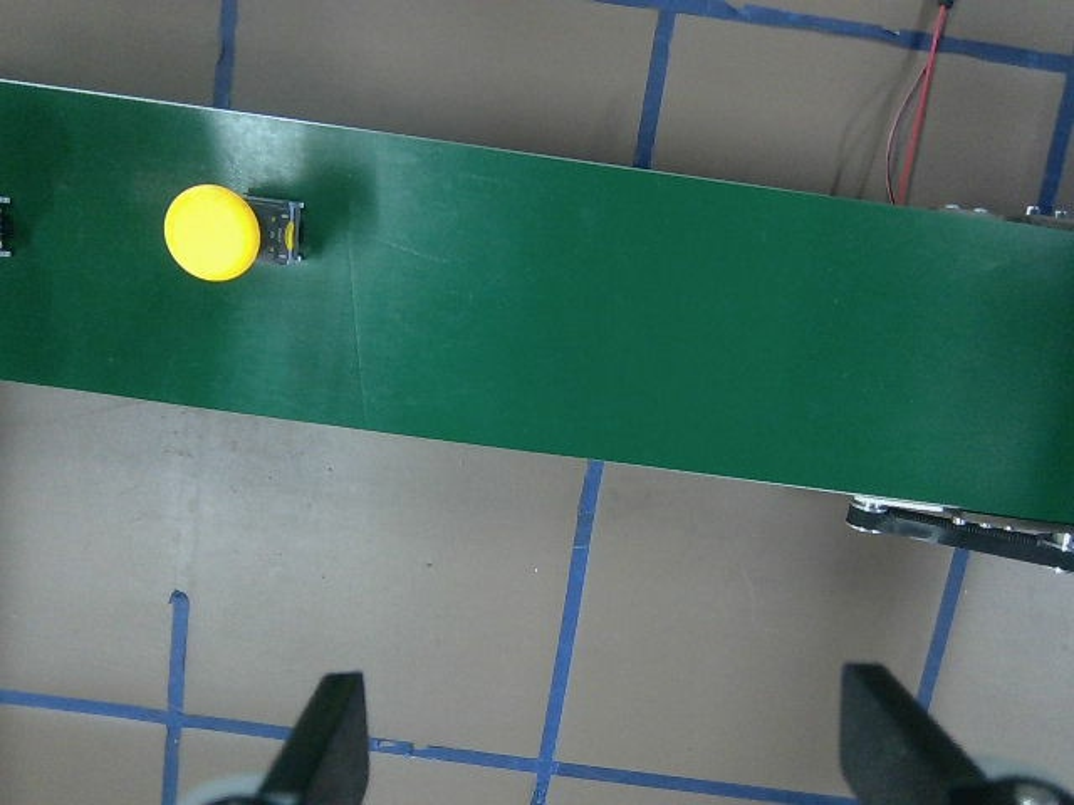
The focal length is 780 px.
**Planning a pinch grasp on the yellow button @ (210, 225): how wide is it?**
0.039 m

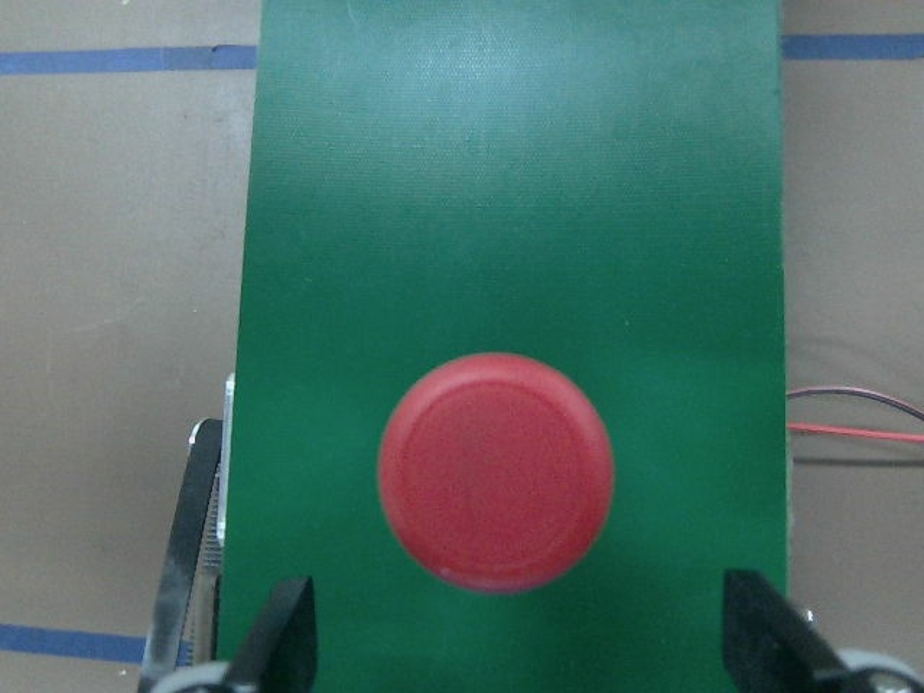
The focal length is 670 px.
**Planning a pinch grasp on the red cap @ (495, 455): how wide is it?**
0.052 m

